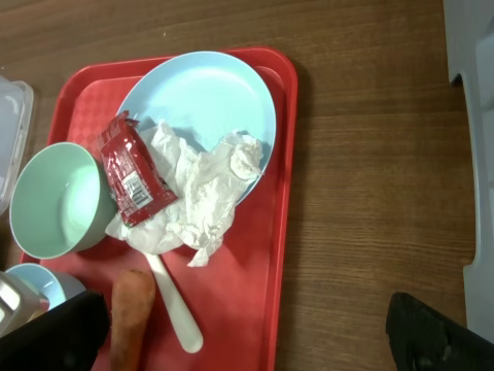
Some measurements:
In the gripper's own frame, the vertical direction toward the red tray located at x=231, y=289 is down.
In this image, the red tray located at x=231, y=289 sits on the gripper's left.
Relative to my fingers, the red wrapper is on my left.
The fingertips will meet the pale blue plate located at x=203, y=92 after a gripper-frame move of 46 millimetres to the left, 13 millimetres up and 293 millimetres forward.
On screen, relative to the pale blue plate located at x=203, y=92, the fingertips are lower.
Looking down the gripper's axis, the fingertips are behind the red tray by 164 millimetres.
